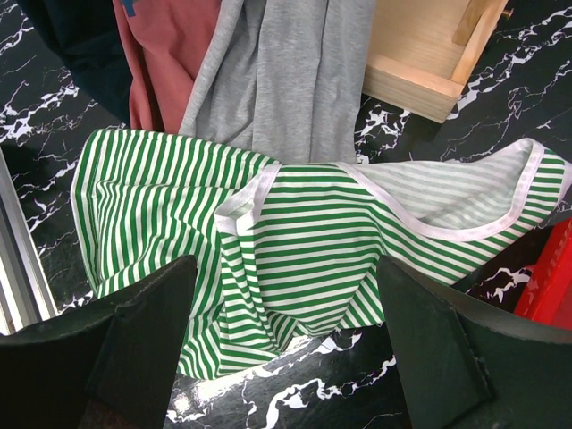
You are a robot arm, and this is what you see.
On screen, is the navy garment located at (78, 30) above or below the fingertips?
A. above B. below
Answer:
A
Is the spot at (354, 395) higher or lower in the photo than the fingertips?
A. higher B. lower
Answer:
B
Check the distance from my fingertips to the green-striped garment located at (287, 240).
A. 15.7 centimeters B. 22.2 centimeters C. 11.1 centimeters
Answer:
A
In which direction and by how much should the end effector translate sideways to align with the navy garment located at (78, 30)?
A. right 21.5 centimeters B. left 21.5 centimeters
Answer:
B
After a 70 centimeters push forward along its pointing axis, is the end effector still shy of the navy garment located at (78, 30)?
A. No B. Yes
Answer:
A
